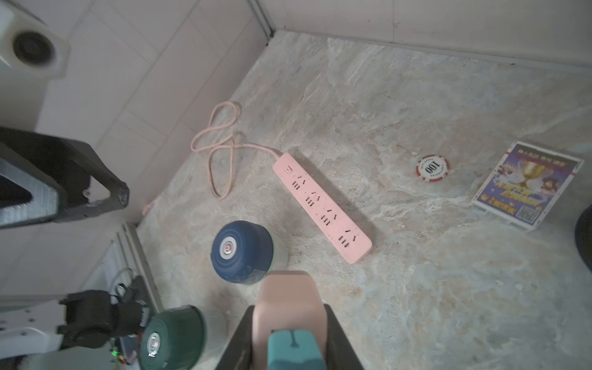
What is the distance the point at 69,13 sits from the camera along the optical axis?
1.362 feet

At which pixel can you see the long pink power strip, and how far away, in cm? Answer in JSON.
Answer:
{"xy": [322, 208], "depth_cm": 34.4}

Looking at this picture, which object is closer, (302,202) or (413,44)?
(302,202)

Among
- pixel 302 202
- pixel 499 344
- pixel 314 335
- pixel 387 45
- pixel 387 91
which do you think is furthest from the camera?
pixel 387 45

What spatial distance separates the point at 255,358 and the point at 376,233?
0.29 meters

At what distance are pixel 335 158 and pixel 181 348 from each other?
37.8 centimetres

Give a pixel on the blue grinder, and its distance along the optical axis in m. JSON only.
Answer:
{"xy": [242, 251], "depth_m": 0.285}

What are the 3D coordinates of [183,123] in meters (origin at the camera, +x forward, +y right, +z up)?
(0.639, -0.317, 0.209)

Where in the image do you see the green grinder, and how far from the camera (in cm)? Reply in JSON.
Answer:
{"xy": [172, 339], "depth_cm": 30.1}

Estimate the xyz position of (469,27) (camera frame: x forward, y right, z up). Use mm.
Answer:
(315, 278, 239)

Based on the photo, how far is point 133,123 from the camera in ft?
1.85

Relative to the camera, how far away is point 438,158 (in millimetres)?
308

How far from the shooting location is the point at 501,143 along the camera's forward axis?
28.1 cm

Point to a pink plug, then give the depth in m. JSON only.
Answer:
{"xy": [288, 294], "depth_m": 0.082}

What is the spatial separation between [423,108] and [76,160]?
465 mm

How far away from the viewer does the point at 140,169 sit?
24.77 inches

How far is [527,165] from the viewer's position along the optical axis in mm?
247

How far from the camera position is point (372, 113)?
388mm

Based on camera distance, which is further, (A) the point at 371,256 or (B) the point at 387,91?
(B) the point at 387,91

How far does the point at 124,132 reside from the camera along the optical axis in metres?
0.56

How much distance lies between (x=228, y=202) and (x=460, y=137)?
44.6cm
